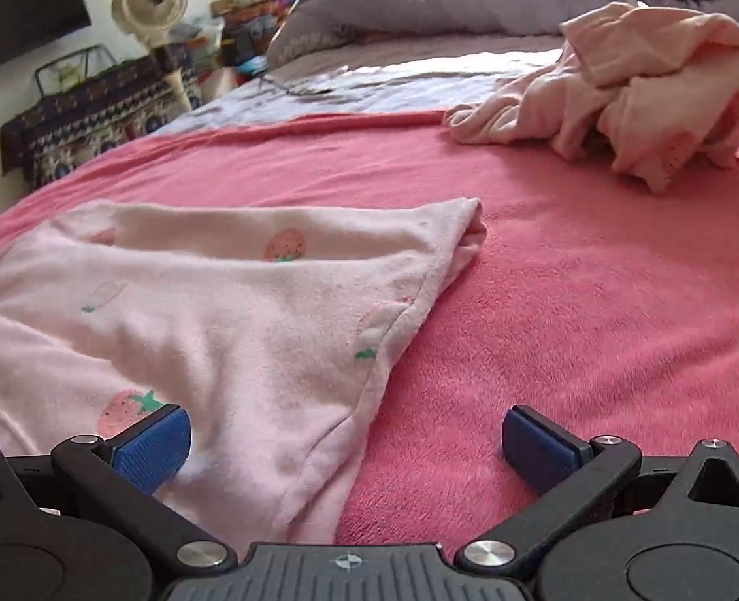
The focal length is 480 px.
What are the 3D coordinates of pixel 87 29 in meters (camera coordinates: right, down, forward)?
(-1.101, -1.066, 1.473)

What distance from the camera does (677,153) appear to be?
266 millimetres

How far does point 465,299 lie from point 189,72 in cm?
182.8

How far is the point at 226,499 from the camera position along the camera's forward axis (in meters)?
0.142

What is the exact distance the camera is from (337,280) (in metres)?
0.221

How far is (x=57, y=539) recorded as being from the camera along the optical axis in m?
0.049

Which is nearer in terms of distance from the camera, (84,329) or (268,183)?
(84,329)

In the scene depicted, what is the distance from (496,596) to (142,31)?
178.7 cm

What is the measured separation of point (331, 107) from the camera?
0.630 meters

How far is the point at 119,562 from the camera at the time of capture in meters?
0.048

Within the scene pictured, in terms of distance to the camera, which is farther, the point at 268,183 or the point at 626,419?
the point at 268,183

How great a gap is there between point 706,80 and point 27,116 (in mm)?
1654

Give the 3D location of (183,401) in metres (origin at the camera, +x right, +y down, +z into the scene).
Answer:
(-0.074, 0.041, 0.183)

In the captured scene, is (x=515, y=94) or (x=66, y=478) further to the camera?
(x=515, y=94)

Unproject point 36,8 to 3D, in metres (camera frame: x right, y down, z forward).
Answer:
(-1.170, -1.036, 1.203)

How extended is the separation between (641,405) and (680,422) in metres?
0.017

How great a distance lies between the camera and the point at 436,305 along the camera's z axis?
0.228m

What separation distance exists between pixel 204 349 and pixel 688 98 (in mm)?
332

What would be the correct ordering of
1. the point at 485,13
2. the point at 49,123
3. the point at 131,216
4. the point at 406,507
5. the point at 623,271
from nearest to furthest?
1. the point at 406,507
2. the point at 623,271
3. the point at 131,216
4. the point at 485,13
5. the point at 49,123

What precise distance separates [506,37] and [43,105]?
137.1cm

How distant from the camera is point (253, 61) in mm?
1850

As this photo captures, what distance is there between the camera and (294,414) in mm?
166

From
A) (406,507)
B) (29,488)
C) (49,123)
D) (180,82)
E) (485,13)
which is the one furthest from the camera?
(180,82)
